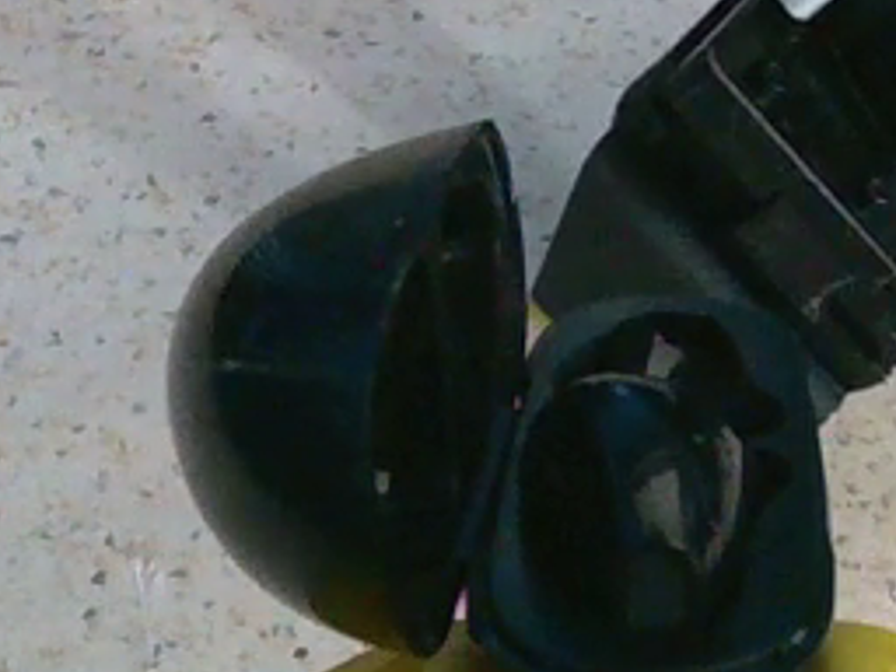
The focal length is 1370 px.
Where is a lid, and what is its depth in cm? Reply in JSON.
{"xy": [351, 334], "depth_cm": 7.5}
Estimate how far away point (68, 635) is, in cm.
23.5
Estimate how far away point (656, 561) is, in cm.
7.1
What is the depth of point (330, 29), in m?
0.334
